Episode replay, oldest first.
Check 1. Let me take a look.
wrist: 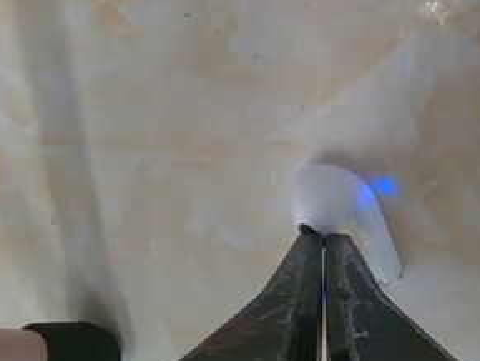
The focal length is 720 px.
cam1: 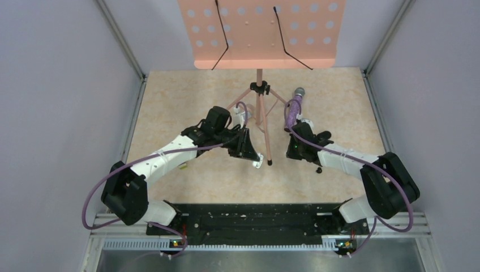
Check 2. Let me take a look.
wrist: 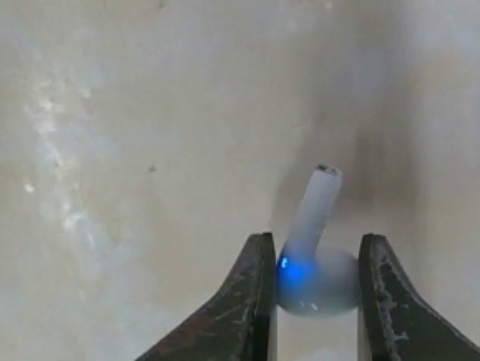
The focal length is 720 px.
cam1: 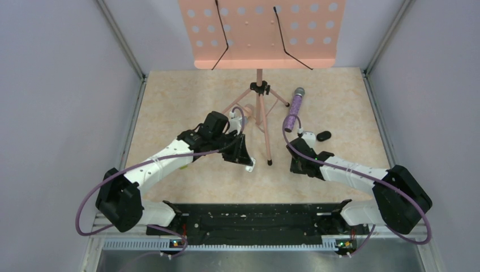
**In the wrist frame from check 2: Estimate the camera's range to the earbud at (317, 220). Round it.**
Approximately 15 centimetres.

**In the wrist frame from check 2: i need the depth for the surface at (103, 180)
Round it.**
Approximately 17 centimetres.

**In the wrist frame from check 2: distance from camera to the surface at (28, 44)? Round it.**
Approximately 16 centimetres.

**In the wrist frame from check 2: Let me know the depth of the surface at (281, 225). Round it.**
Approximately 16 centimetres.

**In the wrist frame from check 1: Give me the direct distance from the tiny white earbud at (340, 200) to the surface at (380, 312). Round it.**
Approximately 6 centimetres.

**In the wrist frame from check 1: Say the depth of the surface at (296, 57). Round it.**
Approximately 15 centimetres.

